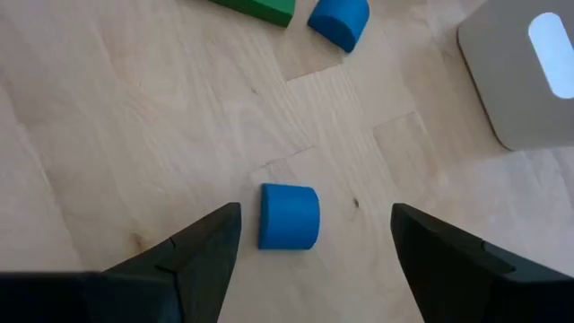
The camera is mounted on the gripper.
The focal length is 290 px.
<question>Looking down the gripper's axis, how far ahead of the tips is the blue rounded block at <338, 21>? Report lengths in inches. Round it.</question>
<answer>4 in.</answer>
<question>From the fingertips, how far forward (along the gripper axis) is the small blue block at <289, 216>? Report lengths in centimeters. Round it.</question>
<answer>4 cm.</answer>
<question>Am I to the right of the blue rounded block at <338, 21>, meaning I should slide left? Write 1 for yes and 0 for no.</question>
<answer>0</answer>
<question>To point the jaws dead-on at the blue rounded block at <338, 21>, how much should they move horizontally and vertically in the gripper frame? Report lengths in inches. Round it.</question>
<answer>Right 1 in, then up 3 in.</answer>
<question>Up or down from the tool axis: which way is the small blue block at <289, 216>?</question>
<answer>Down.</answer>
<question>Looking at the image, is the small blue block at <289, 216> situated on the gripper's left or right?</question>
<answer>Left.</answer>
